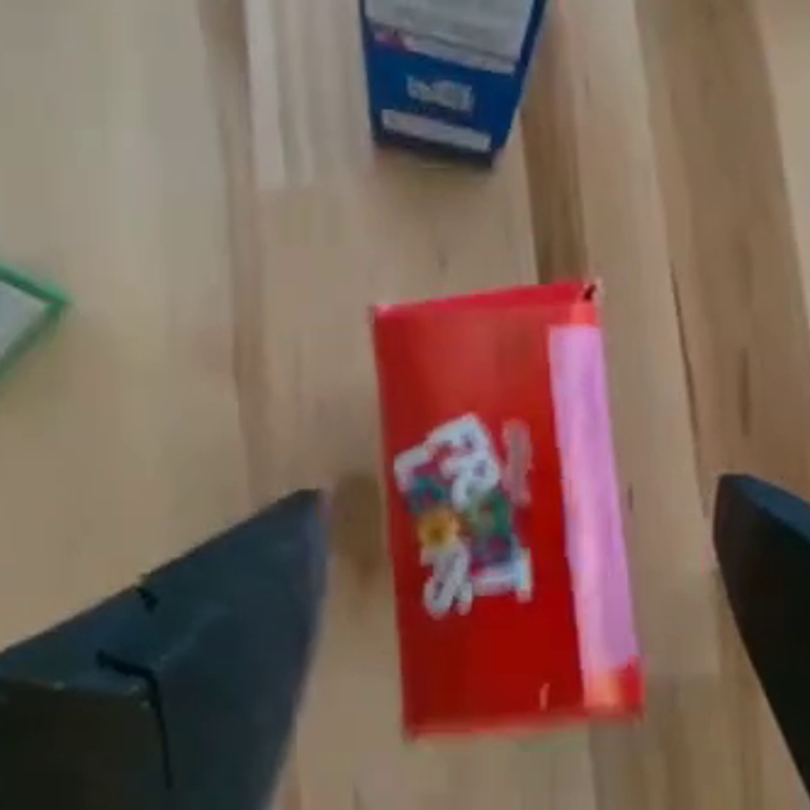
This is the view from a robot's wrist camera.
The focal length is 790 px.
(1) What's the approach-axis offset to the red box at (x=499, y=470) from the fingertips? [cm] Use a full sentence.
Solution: Projected onto the approach axis, the distance from the fingertips to the red box comes to 1.4 centimetres.
